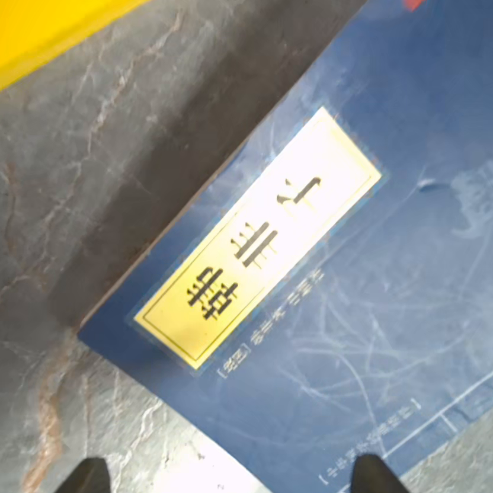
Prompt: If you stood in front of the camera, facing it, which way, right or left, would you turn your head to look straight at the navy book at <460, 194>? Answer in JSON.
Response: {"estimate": "left"}

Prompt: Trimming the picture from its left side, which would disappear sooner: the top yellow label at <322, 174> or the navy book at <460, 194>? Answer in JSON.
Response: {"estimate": "the top yellow label"}

